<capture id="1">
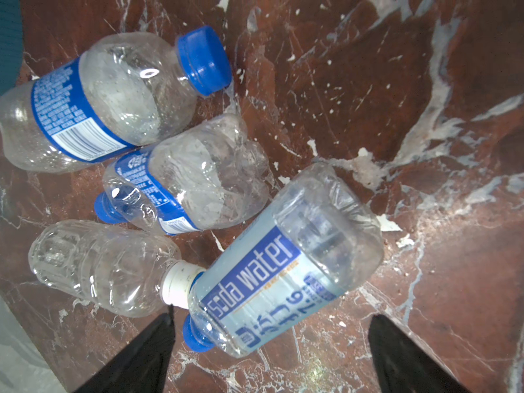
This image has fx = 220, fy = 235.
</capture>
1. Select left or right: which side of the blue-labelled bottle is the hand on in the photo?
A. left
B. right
A
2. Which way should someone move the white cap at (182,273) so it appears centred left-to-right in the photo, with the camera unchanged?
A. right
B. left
A
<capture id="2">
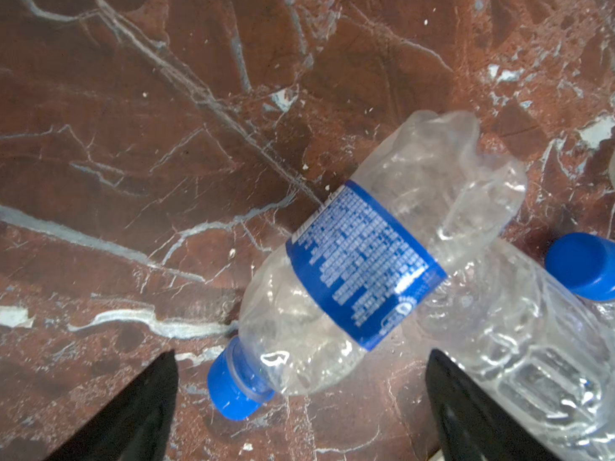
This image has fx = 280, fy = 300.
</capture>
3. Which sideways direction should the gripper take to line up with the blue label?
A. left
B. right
B
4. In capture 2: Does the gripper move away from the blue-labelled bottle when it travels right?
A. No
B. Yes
A
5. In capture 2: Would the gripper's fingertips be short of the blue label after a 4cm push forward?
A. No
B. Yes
A
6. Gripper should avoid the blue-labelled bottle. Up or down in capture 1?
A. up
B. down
B
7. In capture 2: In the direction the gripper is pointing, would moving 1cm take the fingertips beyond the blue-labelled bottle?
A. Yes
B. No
B
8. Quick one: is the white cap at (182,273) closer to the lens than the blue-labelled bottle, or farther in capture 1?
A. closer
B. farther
B
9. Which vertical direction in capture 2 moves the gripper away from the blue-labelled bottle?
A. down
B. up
A
